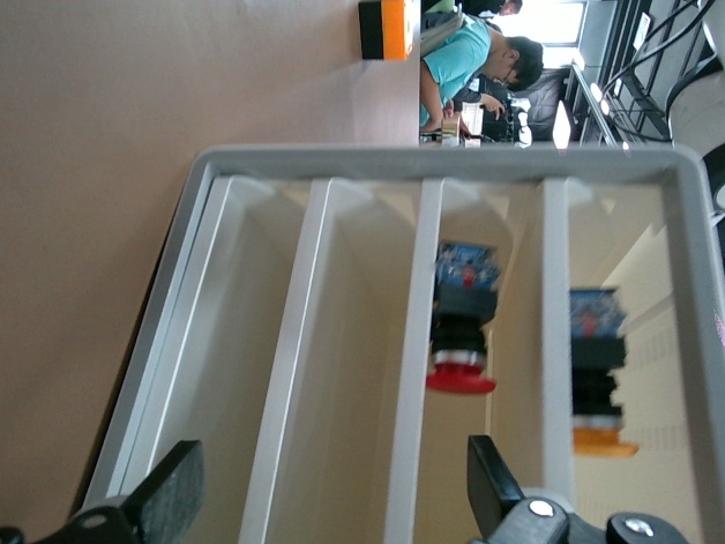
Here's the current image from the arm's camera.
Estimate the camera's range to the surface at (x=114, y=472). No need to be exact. Roughly 21 centimetres from the viewpoint.
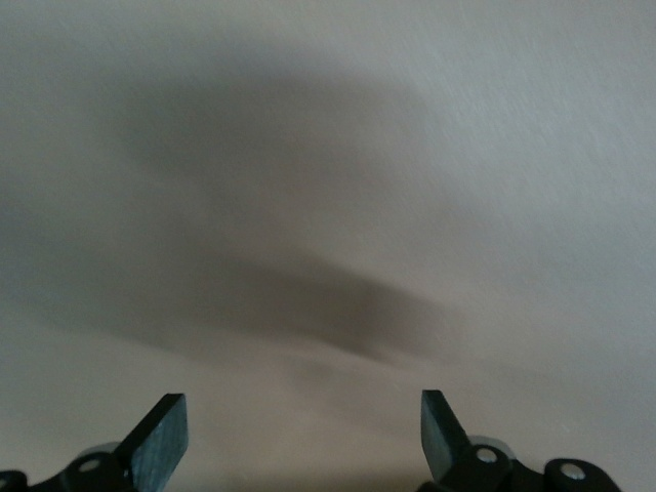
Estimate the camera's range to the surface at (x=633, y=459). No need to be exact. Roughly 21 centimetres from the viewpoint.
